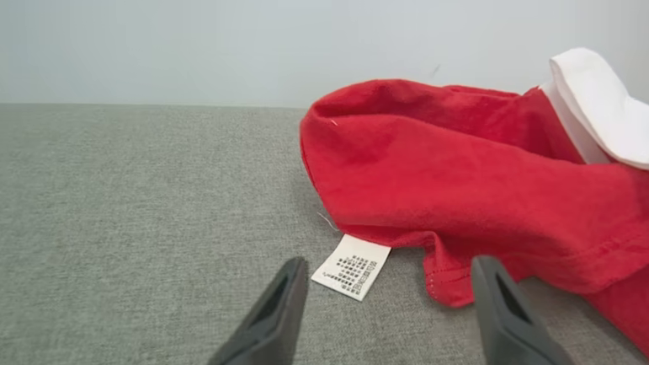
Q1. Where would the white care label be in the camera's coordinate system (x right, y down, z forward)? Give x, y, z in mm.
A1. (-14, 18, 187)

